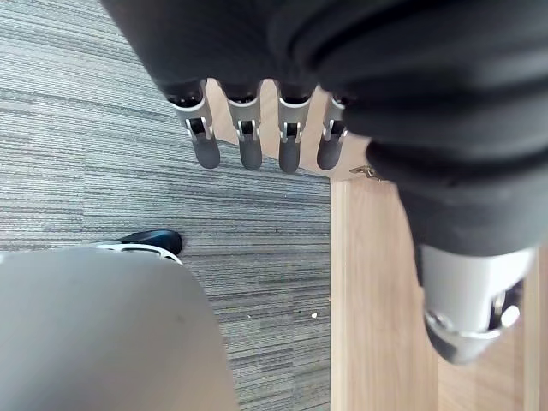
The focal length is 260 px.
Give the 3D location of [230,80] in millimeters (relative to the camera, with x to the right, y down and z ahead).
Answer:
(-13, -34, 67)

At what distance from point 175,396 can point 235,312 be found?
1.838 feet

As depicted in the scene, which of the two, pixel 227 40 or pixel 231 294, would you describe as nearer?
pixel 227 40

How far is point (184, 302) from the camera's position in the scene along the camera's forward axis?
0.465 feet

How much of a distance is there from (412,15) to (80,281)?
15.1cm

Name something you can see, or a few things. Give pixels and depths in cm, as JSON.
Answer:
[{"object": "carpet", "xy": [102, 128], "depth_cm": 54.2}]

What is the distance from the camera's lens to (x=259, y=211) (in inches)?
26.59

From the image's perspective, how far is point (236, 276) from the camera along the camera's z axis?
0.641 m

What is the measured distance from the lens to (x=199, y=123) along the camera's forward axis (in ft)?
0.418

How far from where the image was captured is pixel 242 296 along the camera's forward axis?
25.38 inches

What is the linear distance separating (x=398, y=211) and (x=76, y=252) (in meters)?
0.788

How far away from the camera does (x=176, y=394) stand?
4.15 inches

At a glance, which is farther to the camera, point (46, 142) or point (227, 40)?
point (46, 142)

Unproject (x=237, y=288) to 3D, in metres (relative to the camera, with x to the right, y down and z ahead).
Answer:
(-0.110, 0.184, 0.640)

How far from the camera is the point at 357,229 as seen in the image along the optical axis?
0.721 m

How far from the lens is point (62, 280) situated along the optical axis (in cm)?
11.9

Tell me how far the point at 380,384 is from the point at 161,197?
29.91 inches

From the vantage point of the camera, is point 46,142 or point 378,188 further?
point 378,188
